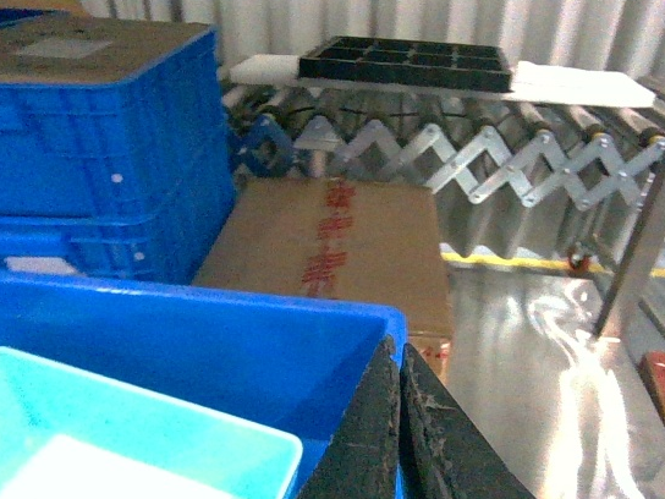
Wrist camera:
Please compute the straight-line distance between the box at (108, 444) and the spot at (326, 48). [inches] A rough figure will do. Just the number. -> 40
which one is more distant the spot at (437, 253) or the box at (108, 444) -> spot at (437, 253)
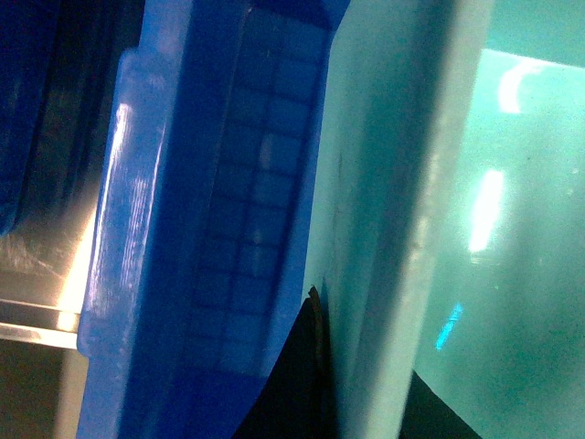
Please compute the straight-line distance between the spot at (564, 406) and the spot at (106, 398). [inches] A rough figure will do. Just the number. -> 8
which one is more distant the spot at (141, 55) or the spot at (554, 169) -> spot at (554, 169)
